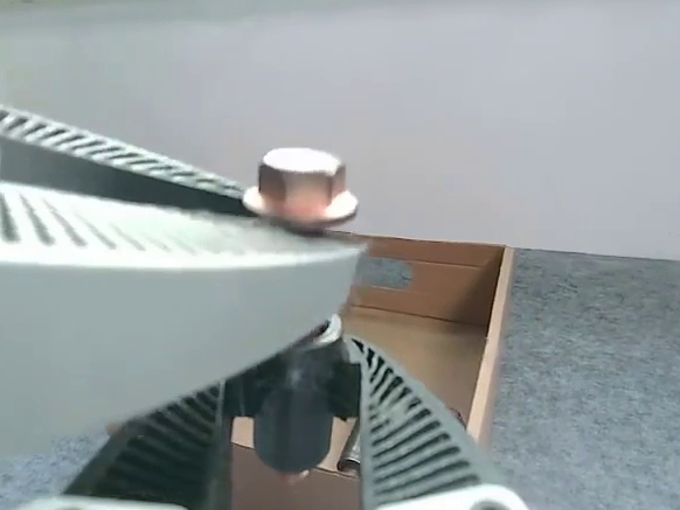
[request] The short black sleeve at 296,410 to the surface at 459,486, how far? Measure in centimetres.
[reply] ~4.0 centimetres.
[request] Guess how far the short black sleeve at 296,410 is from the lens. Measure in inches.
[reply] ~4.3 inches.
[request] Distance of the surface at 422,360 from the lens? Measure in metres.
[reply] ~0.363 metres.
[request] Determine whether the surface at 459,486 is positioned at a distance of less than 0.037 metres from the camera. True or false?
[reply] False.
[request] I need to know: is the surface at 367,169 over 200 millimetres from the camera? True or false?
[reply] True.
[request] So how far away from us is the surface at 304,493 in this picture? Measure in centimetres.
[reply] ~22.9 centimetres.
